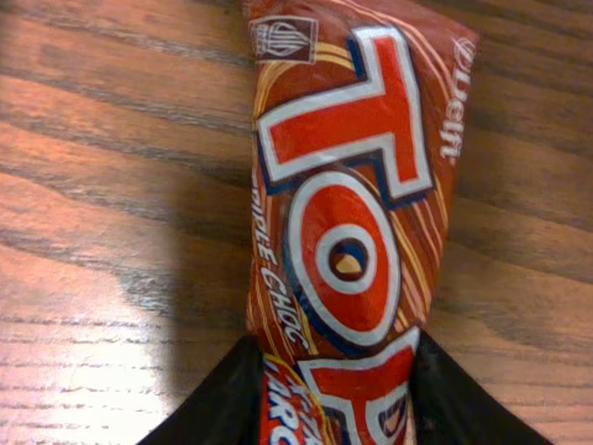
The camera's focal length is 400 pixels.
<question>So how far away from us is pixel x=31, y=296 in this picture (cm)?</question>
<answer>Maybe 9.5 cm.</answer>
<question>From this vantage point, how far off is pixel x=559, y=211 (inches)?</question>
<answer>Roughly 4.0 in from the viewpoint.</answer>
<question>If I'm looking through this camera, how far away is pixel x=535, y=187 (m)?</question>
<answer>Its depth is about 0.101 m.</answer>
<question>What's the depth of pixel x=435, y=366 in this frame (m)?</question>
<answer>Approximately 0.072 m.</answer>
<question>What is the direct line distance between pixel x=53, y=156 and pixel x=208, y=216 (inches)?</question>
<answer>Around 1.4 in, point to point.</answer>
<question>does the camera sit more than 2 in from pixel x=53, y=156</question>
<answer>yes</answer>
